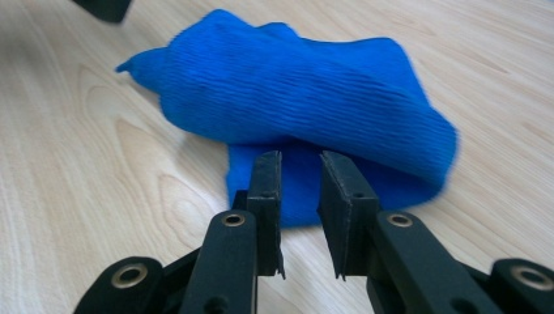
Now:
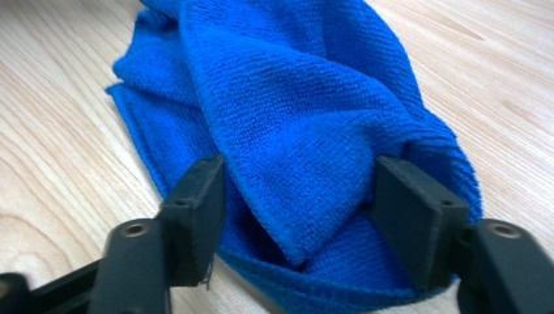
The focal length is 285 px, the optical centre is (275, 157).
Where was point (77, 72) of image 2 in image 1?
hidden
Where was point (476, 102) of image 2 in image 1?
[500, 122]
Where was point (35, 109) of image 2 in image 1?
hidden
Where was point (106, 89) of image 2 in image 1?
hidden
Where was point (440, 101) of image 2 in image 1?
[470, 120]
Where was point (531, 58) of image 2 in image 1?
[550, 90]
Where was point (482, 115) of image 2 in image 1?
[505, 133]
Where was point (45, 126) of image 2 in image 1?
hidden
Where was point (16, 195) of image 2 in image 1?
[171, 163]
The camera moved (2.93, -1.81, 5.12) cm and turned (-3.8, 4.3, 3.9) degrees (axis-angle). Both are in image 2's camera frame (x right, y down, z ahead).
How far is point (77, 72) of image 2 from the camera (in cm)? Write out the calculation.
Match in image 1: hidden, so can't triangulate
Depth ≈ 15.3 cm
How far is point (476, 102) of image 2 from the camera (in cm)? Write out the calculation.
Match in image 1: (500, 122)
Lens distortion: small
Without the rotation = (500, 122) rotated by (3.8, -4.3, -3.9) degrees = (466, 91)
Shift in y = 91 − 102 = -11 px
Pixels from centre = 91 − 157 = -66 px
Depth = (focal length × move down − pixels from centre × move ahead) / shift = (285 × (-1.81) − (-66) × 5.12) / (-11) = (-515.85 − (-337.92)) / (-11) = -177.93 / (-11) = 16.2 cm
